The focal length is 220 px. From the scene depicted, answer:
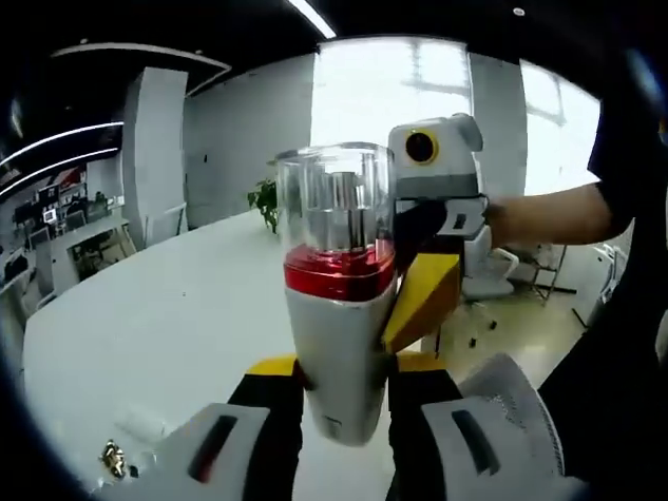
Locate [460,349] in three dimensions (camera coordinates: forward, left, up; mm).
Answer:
(1262, -879, -693)

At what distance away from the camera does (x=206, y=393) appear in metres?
0.261

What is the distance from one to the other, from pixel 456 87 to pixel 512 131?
759mm

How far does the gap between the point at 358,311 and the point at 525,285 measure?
2964mm

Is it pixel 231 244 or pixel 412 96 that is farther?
pixel 412 96

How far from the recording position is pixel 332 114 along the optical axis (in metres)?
2.196

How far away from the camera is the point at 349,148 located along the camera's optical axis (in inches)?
2.61

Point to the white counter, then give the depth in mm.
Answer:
(154, 325), 381 mm

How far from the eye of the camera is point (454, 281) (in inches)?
3.28

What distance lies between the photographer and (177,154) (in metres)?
2.186

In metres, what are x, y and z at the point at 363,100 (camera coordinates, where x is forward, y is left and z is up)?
(2.038, -0.316, 1.645)

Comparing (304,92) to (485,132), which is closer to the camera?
(485,132)

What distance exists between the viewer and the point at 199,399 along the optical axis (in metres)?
0.248

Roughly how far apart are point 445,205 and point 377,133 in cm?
236.9

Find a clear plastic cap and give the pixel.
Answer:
(336,204)

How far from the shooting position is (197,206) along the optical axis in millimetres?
3164

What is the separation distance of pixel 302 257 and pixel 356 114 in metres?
2.547

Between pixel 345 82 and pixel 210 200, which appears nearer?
pixel 345 82

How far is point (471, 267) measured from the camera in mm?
100
